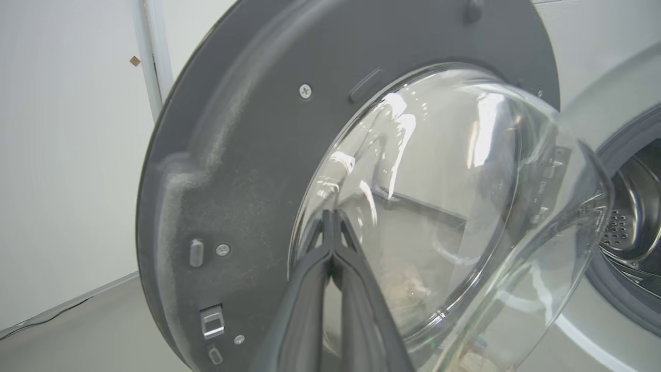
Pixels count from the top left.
From where the camera stands, is point (591, 331) or point (598, 119) closer? -> That's point (598, 119).
Say how far point (609, 96) is from point (597, 340). -> Straight line: 34.9 centimetres.
Need to know how much deeper point (597, 340) is than point (583, 55). -> It's 6.3 centimetres deeper.
Could you work out the distance between point (598, 119) and point (601, 319)? -> About 29.2 centimetres, straight-line.
